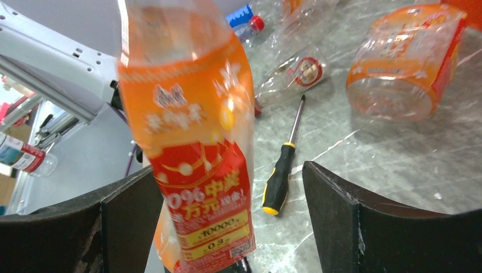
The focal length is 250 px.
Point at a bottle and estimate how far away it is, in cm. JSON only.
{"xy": [22, 156], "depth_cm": 59.5}
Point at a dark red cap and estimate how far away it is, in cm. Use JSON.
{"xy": [256, 22], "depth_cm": 52.4}
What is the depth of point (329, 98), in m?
0.384
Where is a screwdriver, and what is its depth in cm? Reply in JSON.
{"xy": [275, 194], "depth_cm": 30.9}
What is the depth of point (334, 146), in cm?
33.9
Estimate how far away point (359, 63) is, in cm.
30.8
